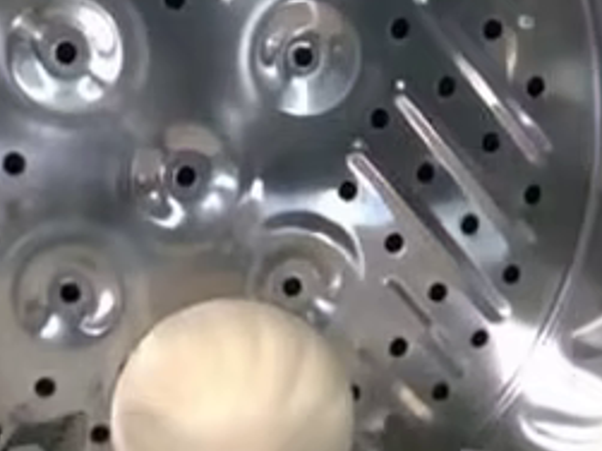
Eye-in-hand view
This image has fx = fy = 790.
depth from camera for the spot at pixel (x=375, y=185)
260 millimeters

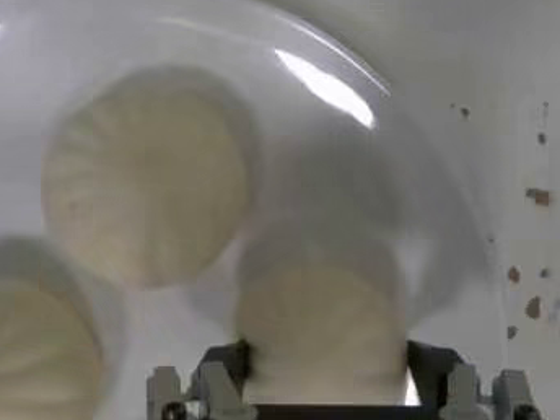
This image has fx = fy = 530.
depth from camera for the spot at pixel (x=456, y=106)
257 millimeters

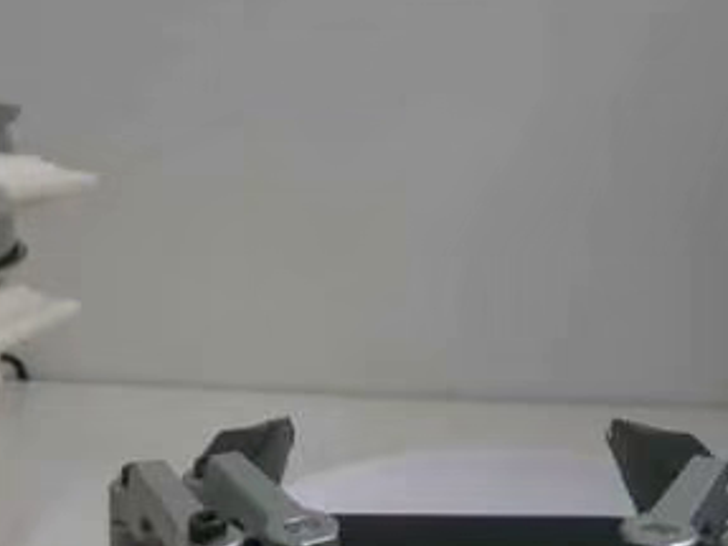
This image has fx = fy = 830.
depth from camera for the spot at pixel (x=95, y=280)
688 millimeters

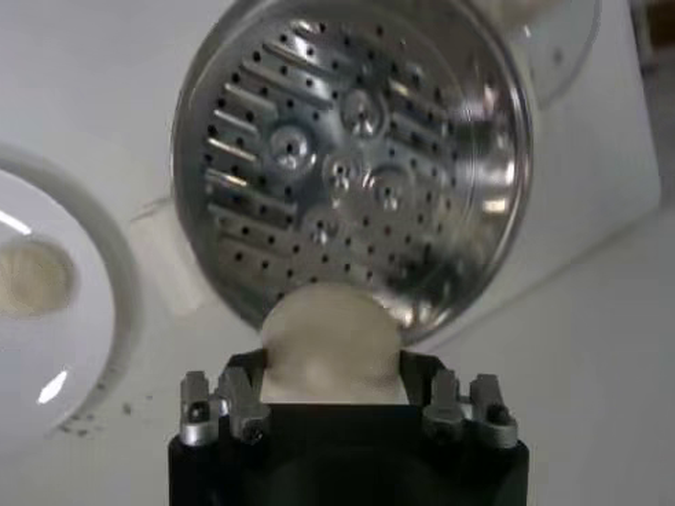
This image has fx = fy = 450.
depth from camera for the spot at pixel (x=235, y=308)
331 millimeters

